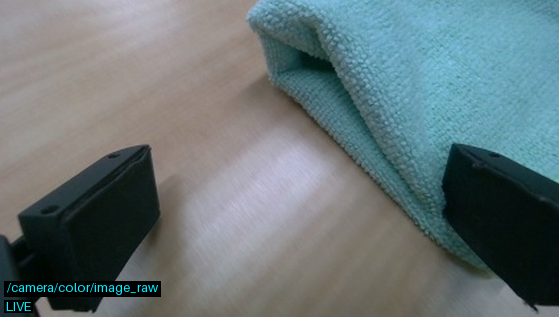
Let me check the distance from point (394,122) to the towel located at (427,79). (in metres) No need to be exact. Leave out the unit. 0.03
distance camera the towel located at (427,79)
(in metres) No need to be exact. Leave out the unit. 0.10
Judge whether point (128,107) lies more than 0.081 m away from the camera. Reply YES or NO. YES
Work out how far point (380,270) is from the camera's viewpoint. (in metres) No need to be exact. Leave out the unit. 0.09
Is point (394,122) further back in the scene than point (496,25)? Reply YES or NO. NO
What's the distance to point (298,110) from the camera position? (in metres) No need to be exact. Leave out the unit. 0.11
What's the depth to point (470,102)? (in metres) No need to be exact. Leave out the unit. 0.10
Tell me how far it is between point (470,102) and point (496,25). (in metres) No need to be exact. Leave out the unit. 0.05
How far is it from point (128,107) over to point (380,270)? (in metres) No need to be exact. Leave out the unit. 0.11
